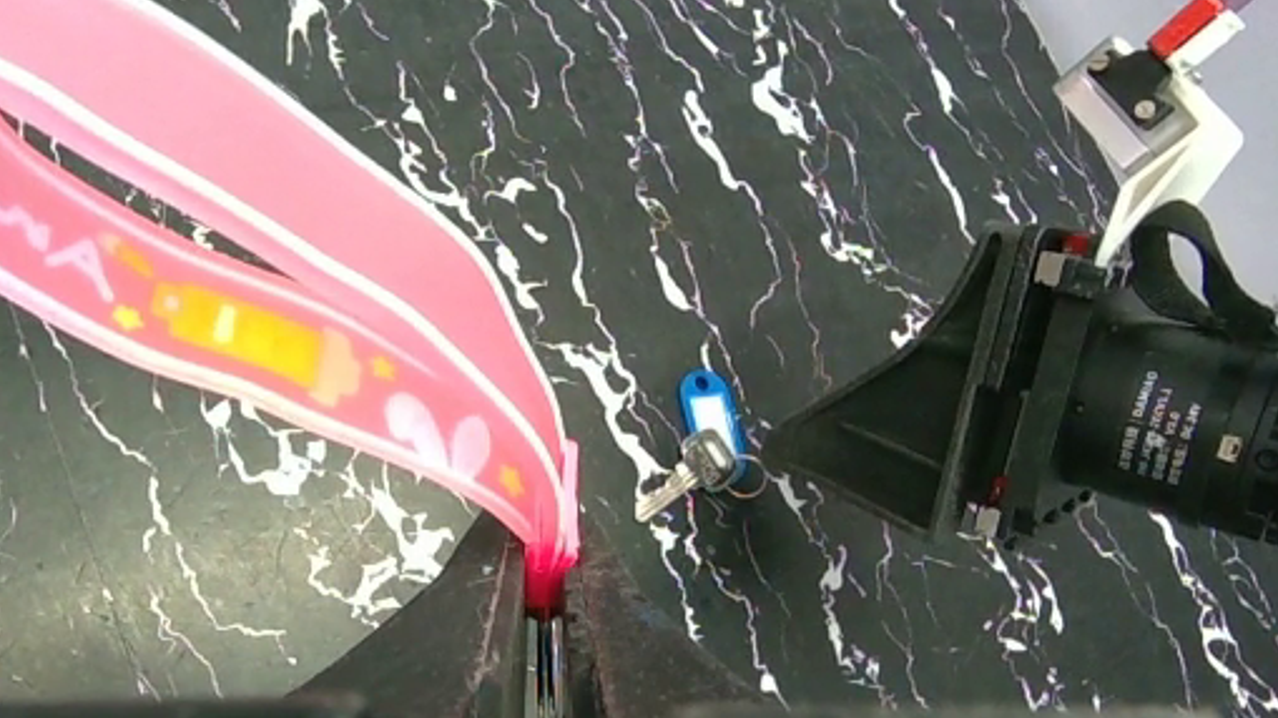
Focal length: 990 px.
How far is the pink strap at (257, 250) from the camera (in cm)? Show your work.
Actual span ≈ 3.0 cm
Edge pixels: (180, 380), (328, 132)
Span in pixels = √((328 - 180)² + (380 - 132)²) = 289 px
Distance = focal length · actual span / span in pixels = 990 · 3.0 / 289 = 10.3 cm
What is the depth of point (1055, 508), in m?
0.306
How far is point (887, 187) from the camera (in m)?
0.501
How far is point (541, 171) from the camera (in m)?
0.412
